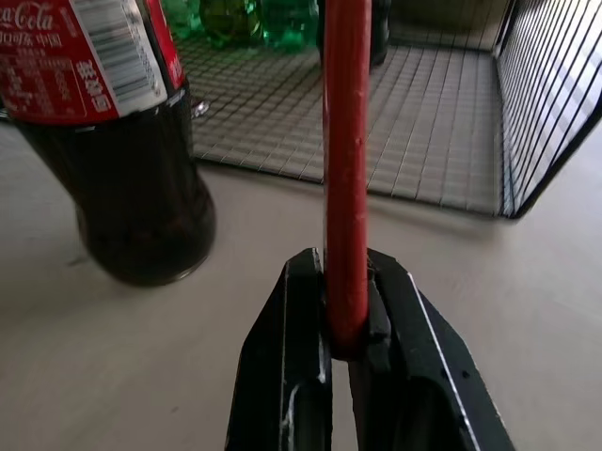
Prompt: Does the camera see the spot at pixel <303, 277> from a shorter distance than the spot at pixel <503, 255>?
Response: yes

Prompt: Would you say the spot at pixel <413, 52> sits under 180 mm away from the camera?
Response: no

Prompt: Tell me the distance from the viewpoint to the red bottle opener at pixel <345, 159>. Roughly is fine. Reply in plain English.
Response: The estimated depth of the red bottle opener at pixel <345, 159> from the camera is 59 mm.

